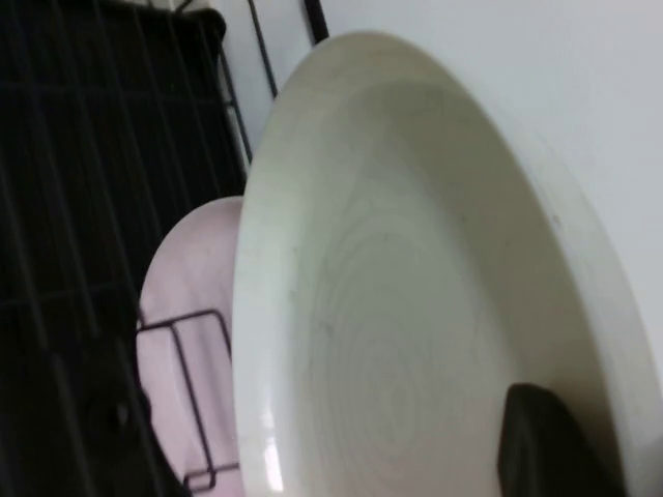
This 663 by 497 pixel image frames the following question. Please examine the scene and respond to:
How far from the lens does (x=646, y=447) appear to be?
0.10 m

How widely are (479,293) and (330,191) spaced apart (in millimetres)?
56

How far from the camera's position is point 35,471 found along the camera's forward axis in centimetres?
31.0

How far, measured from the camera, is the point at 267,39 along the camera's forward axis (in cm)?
48.0

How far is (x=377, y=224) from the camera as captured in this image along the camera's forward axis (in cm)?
15.9

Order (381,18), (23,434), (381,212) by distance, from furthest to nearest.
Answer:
(381,18)
(23,434)
(381,212)

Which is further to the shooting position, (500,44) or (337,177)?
(500,44)

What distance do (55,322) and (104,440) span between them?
0.222 feet

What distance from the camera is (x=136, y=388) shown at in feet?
1.16

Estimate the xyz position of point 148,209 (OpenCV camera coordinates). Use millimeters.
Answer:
(-113, -33, 394)

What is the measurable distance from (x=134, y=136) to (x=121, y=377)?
0.15m

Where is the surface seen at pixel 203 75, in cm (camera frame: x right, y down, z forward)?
(-9.1, -13.6, 45.6)

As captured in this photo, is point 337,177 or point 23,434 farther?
point 23,434

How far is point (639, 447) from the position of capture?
4.15 inches

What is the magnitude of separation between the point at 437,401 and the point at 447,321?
0.72 inches

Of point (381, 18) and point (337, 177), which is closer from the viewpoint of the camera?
point (337, 177)

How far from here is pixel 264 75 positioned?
1.572 feet

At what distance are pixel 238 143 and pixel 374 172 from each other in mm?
327

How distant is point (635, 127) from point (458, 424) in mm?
239

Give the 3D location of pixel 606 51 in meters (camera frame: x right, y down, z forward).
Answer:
(0.139, -0.106, 0.318)

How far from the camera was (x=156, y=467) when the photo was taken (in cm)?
34.9

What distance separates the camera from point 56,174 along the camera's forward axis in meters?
0.36

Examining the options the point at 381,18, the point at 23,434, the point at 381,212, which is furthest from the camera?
the point at 381,18
